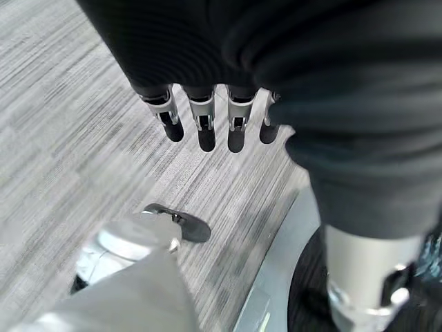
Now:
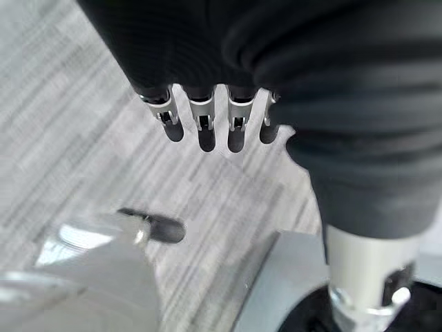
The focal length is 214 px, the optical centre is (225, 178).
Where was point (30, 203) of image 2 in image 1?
[84, 137]
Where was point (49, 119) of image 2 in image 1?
[106, 70]
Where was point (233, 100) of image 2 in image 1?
on the gripper
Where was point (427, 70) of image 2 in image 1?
on the gripper
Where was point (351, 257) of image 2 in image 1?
on the gripper
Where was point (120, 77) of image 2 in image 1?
hidden
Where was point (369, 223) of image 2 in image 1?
on the gripper
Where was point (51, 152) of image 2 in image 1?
[106, 97]
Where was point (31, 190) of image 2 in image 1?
[86, 127]
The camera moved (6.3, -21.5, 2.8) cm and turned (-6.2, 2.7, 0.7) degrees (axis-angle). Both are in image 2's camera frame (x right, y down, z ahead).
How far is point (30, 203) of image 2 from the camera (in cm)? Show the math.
Match in image 1: (84, 137)
Lens distortion: small
Corrected for the turn = (84, 137) rotated by (6.2, -2.7, -0.7) degrees = (64, 112)
Disparity in y = 112 - 203 = -91 px
Pixels from centre = 112 - 178 = -66 px
Depth = (focal length × move down - pixels from centre × move ahead) / disparity = (214 × (-21.5) - (-66) × 2.8) / (-91) = (-4601 - (-184.8)) / (-91) = -4416.2 / (-91) = 48.5 cm
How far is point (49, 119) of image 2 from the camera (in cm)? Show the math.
Match in image 1: (106, 70)
Lens distortion: small
Corrected for the turn = (106, 70) rotated by (6.2, -2.7, -0.7) degrees = (82, 37)
Disparity in y = 37 - 119 = -82 px
Pixels from centre = 37 - 178 = -141 px
Depth = (focal length × move down - pixels from centre × move ahead) / disparity = (214 × (-21.5) - (-141) × 2.8) / (-82) = (-4601 - (-394.8)) / (-82) = -4206.2 / (-82) = 51.3 cm
